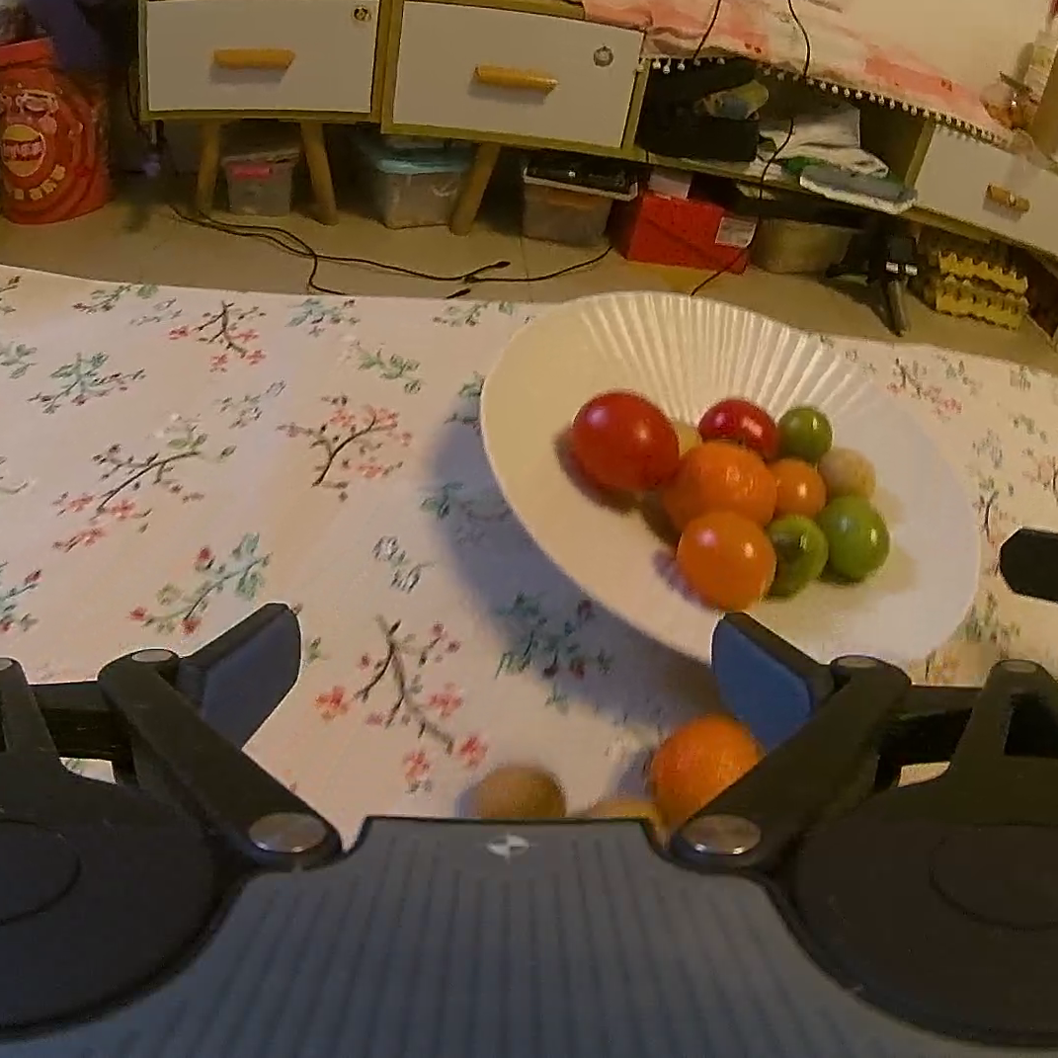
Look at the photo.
Grasp planning: width of the red tomato at pixel 624,440? Answer in a sentence.
The breadth of the red tomato at pixel 624,440 is about 0.039 metres.
Estimate the camera's range to the orange tomato at pixel 723,551. Answer in a sentence.
The depth at the orange tomato at pixel 723,551 is 0.225 metres.
